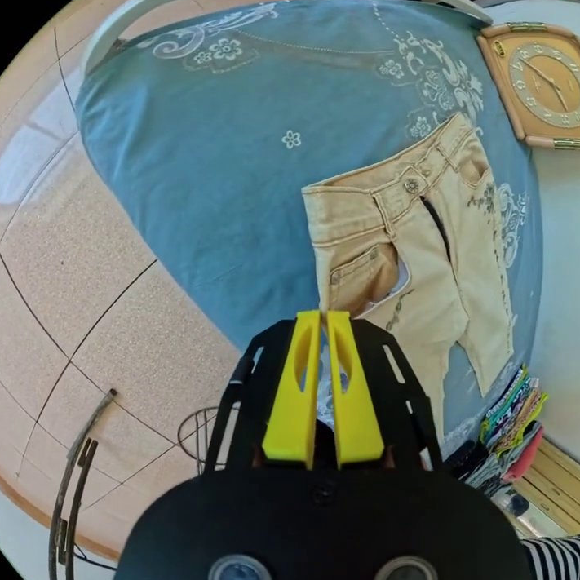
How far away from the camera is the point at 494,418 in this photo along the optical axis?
66.3 centimetres

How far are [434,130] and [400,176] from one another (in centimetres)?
12.7

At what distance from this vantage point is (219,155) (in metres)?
0.22

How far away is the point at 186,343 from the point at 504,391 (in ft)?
4.73

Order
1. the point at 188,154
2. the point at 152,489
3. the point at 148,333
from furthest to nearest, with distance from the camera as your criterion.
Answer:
the point at 152,489, the point at 148,333, the point at 188,154

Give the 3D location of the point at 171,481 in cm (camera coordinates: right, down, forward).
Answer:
(-75.0, 106.4, 94.7)

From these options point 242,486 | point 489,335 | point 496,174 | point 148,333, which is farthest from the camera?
point 148,333

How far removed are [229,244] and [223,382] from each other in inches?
31.17

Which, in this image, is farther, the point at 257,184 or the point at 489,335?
the point at 489,335

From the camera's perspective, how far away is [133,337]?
0.74 metres

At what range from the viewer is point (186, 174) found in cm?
21.2

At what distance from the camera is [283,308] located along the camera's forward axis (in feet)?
0.91

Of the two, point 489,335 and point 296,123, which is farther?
point 489,335

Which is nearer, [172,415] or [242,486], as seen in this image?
[242,486]

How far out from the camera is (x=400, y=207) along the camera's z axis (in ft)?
0.89

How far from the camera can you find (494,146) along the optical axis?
0.33m

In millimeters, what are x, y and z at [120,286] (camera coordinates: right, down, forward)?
(-603, -30, 702)

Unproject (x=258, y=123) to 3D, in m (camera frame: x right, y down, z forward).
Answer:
(-0.041, -0.184, 0.220)

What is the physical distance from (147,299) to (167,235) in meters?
0.64

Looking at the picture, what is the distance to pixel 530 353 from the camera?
719 millimetres

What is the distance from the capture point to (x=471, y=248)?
0.35 m

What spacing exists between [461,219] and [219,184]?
0.39m

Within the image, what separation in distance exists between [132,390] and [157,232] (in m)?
0.89
